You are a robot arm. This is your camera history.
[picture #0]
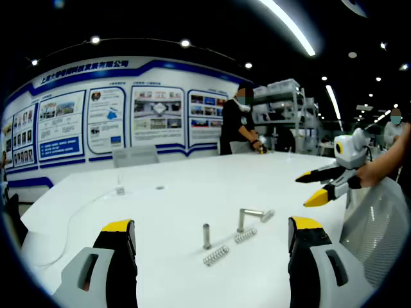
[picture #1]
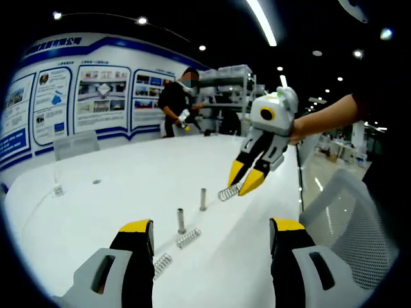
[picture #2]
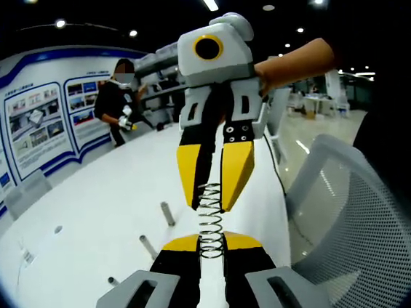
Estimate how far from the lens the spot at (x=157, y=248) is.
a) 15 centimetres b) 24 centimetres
b)
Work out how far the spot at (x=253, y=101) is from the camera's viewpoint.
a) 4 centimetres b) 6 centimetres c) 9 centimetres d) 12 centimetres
d)
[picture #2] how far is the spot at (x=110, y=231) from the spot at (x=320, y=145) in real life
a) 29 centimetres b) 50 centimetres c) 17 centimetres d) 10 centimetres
b)
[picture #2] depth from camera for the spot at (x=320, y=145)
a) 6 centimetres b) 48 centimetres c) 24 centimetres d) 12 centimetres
c)
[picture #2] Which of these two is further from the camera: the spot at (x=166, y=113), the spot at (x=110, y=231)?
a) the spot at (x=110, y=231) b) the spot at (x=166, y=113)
b)
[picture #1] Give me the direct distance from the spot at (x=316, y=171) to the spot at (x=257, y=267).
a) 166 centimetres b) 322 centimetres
b)
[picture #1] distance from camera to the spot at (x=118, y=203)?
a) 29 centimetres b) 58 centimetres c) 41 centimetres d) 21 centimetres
a)
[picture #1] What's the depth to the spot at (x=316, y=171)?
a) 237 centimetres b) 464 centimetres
a)
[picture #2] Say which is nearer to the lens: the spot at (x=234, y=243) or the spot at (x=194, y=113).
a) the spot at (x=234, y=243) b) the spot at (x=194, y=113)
a)
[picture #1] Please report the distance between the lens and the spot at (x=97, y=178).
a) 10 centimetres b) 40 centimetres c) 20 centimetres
b)
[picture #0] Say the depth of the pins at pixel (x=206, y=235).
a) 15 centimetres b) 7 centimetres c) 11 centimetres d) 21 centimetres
d)
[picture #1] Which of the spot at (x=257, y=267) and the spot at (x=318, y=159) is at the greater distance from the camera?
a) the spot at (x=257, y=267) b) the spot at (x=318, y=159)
b)
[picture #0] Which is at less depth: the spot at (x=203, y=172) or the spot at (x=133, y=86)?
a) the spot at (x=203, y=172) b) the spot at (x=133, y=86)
a)
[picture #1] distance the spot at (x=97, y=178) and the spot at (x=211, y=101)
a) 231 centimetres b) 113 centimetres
a)
